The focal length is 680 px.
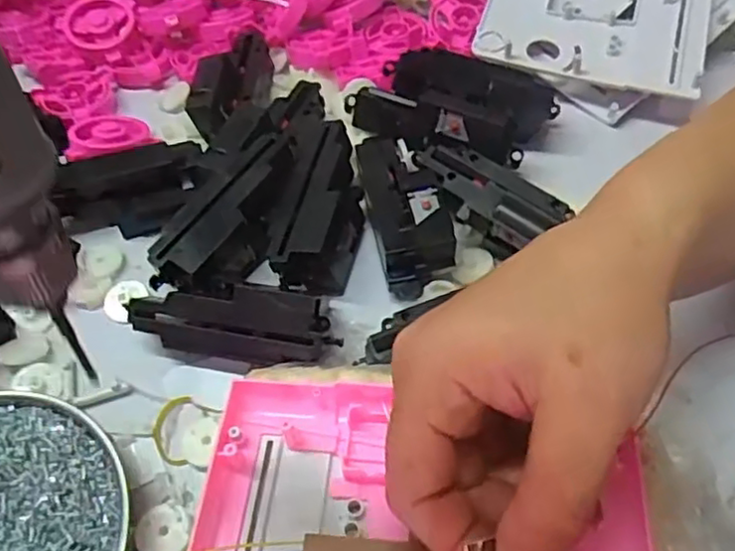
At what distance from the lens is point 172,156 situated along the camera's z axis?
38.6 cm

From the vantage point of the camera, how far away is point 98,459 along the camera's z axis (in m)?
0.295

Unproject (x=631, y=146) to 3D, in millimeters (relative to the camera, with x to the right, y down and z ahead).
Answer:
(165, -81, 428)

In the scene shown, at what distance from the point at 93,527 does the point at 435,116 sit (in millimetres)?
266

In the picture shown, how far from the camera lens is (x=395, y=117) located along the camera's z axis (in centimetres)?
40.1

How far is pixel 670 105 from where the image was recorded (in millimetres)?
429

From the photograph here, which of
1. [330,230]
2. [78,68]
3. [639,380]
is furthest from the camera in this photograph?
[78,68]

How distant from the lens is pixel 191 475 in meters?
0.309

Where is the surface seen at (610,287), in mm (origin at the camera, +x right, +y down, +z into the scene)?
(71, 3, 199)

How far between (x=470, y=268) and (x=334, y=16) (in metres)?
0.231

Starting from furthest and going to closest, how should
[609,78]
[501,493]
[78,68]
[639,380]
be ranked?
[78,68]
[609,78]
[501,493]
[639,380]

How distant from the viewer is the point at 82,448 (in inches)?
11.69

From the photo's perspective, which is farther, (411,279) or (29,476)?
(411,279)

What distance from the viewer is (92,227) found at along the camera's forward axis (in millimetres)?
397

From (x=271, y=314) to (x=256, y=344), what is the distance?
0.016 m

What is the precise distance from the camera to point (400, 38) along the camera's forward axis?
47.6cm

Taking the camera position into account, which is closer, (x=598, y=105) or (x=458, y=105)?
(x=458, y=105)

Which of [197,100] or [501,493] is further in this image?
[197,100]

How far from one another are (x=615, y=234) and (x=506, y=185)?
149 millimetres

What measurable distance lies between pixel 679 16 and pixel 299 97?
0.252 m

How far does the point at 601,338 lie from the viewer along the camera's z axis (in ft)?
0.633

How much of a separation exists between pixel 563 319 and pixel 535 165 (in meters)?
0.237

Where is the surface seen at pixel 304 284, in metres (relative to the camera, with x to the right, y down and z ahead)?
(-0.033, 0.005, 0.353)
